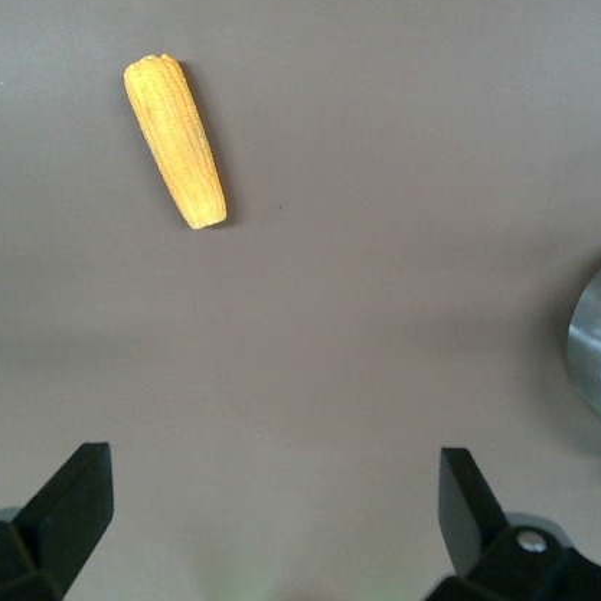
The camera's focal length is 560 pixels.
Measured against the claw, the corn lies left.
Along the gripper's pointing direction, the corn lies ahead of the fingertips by thirty-three centimetres.
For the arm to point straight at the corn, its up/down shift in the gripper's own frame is fifteen centimetres up.
